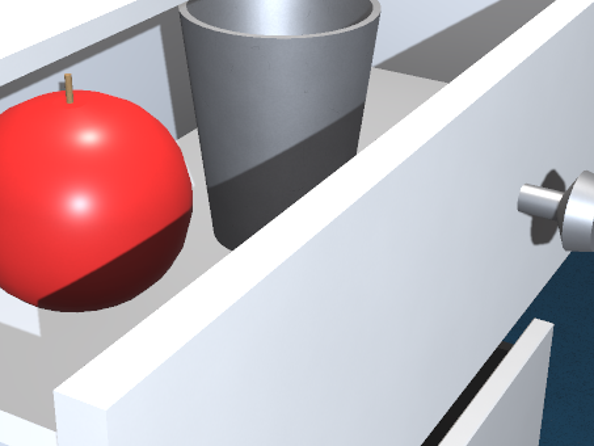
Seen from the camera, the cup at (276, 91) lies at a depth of 17.6 inches.
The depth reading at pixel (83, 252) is 16.3 inches.
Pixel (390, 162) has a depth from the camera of 12.4 inches.
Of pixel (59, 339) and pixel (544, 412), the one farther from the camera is pixel (544, 412).
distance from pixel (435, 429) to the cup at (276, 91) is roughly 14.8 inches
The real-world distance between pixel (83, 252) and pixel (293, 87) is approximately 3.8 inches.
